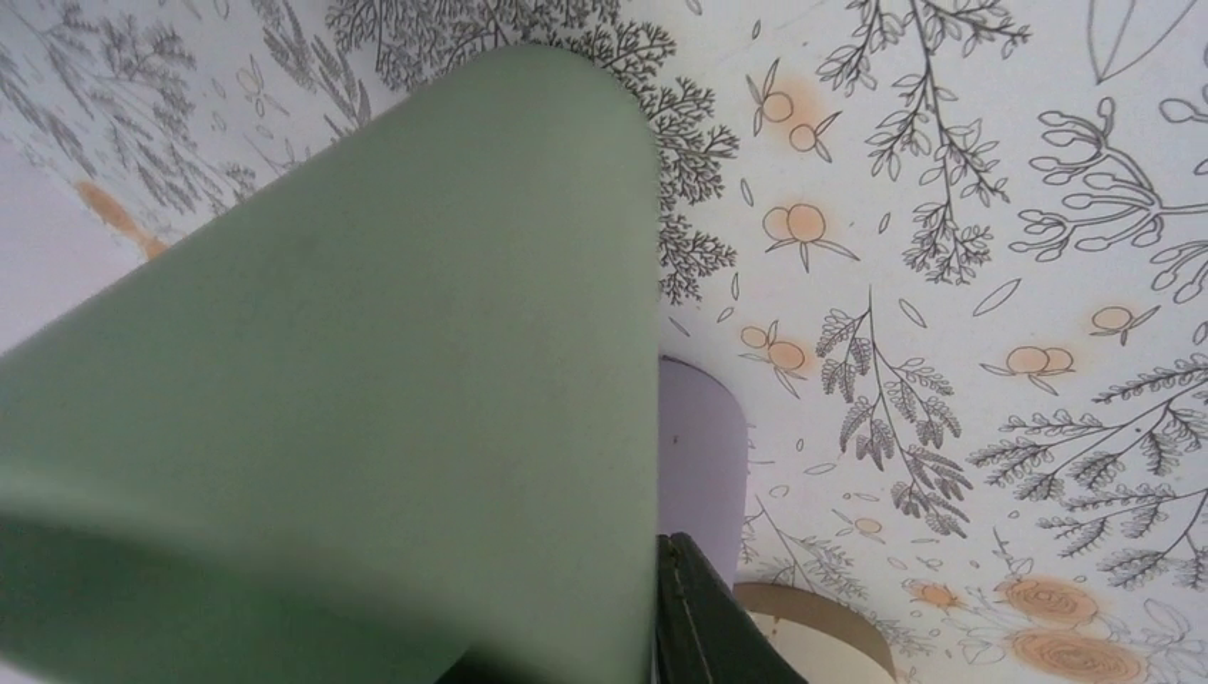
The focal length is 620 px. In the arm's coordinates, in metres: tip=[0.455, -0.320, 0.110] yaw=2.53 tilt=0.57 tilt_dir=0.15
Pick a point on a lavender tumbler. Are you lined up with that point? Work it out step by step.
Lavender tumbler: pixel (701, 456)
Spot straight below the gripper: (775, 221)
Gap right in the image ≈ -0.003 m
Gap up in the image ≈ -0.064 m
Image right, in the arm's axes = (cos(yaw), sin(yaw)) = (cos(2.53), sin(2.53)) = (-0.819, 0.574)
Image up, in the arm's axes = (-sin(yaw), cos(yaw)) = (-0.574, -0.819)
Move = gap right * image right + gap up * image up = -0.003 * (-0.819, 0.574) + (-0.064) * (-0.574, -0.819) = (0.039, 0.051) m
Target = tip + move = (0.455, -0.320) + (0.039, 0.051) = (0.494, -0.269) m
Distance to move = sqrt(0.039^2 + 0.051^2) = 0.064 m
Lined up (within 0.02 m)? 0.064 >= 0.02, so no
